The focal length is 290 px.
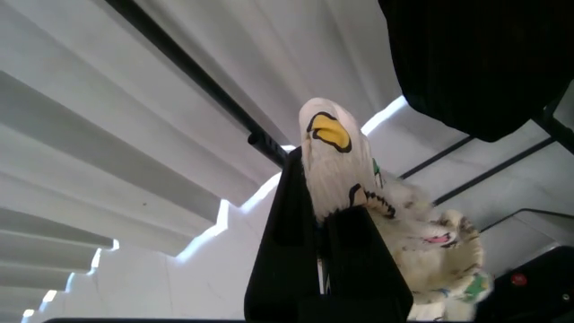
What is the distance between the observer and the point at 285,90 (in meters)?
1.048

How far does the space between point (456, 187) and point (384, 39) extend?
1.873 ft

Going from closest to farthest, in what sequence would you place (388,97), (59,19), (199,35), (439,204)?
1. (59,19)
2. (199,35)
3. (439,204)
4. (388,97)

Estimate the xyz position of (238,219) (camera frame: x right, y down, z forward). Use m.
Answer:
(-0.210, 0.259, 1.319)

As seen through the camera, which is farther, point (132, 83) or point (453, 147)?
point (453, 147)

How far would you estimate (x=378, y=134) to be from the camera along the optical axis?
1184 mm

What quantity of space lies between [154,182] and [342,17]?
0.896 meters

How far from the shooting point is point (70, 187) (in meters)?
1.009

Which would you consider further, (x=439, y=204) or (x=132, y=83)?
(x=439, y=204)

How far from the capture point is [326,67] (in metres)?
1.018

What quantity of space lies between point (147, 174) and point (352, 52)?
870mm

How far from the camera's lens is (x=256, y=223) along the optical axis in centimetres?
127.0

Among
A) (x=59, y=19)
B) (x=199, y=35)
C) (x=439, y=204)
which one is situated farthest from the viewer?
(x=439, y=204)

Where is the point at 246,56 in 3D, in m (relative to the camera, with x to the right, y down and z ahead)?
(-0.117, -0.325, 0.892)

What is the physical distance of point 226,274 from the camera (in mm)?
1241

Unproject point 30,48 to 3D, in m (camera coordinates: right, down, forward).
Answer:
(-0.574, -0.258, 0.650)

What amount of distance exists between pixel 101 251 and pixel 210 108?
4.008 ft

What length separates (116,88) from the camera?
0.795 meters

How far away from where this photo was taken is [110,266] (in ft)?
5.095

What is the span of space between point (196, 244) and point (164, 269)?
0.210 metres

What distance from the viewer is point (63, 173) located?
3.109ft

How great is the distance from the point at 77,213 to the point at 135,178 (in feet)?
0.905
